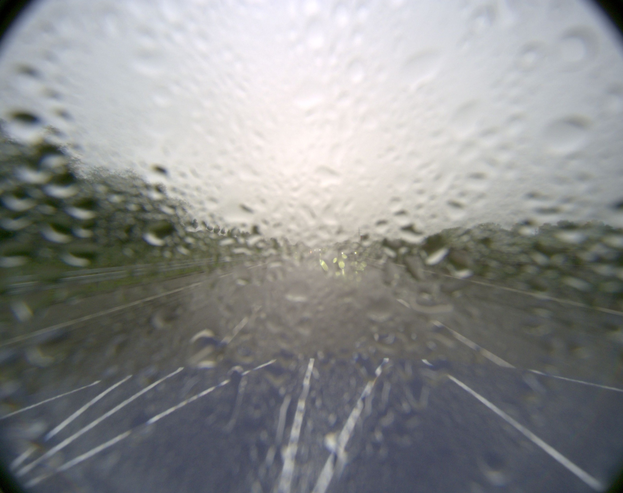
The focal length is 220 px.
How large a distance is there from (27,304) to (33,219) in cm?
1509

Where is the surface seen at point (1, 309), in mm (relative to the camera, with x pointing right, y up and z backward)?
(-9115, -1758, -6401)

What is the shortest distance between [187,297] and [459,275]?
1201 centimetres

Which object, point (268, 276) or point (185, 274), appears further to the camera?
point (185, 274)

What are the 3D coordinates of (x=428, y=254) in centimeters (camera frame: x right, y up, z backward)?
(801, -37, -1514)

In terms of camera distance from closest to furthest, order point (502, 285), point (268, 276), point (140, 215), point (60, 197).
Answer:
point (502, 285) → point (268, 276) → point (60, 197) → point (140, 215)

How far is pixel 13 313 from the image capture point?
6071 mm

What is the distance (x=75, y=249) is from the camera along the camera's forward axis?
842 inches

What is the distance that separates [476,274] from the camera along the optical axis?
32.1 feet

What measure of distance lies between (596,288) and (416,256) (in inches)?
412

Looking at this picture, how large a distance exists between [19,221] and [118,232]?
15.1 metres

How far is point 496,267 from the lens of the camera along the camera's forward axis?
9.07 metres

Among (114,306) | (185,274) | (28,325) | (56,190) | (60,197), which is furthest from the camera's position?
(60,197)

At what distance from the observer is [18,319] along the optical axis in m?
5.85

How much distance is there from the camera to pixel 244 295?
25.7ft

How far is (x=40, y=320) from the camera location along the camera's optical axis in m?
5.67

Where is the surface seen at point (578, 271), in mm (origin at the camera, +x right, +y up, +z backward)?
(8294, -688, -6816)

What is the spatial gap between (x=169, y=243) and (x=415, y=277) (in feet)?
133

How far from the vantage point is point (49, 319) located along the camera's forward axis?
5706 millimetres

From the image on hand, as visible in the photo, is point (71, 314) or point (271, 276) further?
point (271, 276)

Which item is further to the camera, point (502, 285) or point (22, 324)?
point (502, 285)

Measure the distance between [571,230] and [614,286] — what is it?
1948 mm

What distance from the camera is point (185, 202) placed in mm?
41688
